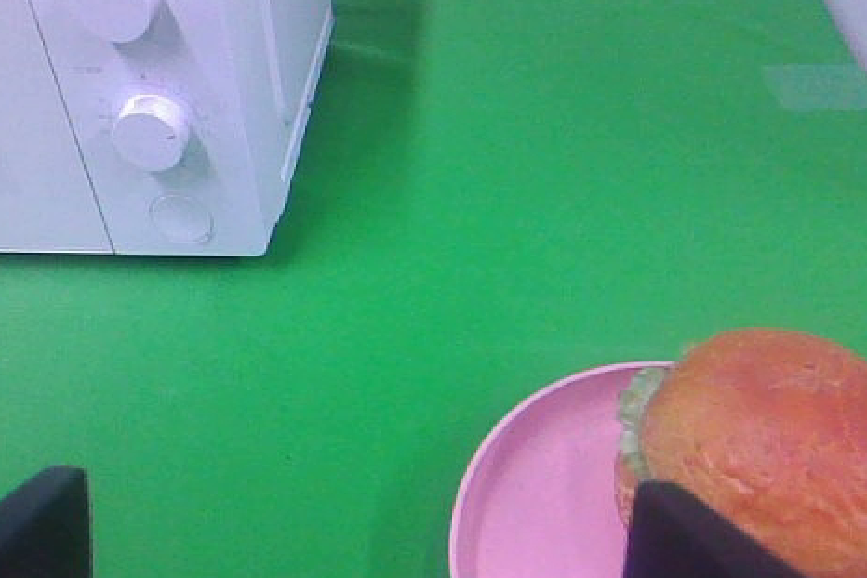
The burger lies roughly 261 mm from the fingertips.
Straight-line range from the fingertips to the pink plate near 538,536: 311 mm.
To bring the tool in line with the round flush button near 183,218, nudge it left.
With respect to the gripper tips, the lateral displacement of the round white dial near 149,134 is 101 mm left.
For the fingertips to be even with the round flush button near 183,218, the arm must advance 404 mm.
